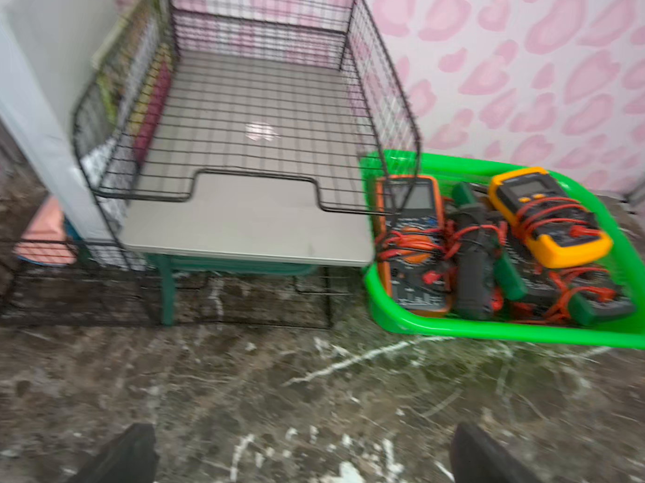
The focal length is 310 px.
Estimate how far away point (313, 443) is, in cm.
33.7
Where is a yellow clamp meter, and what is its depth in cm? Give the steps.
Location: (553, 223)
Endpoints: (513, 171), (586, 263)
Span in pixels = √((586 − 513)² + (263 − 171)²) = 117 px
True span ≈ 13.8 cm
Distance from the camera = focal length × true span / span in pixels = 310 × 13.8 / 117 = 36.6 cm
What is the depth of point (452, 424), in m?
0.365
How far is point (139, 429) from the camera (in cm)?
8.7
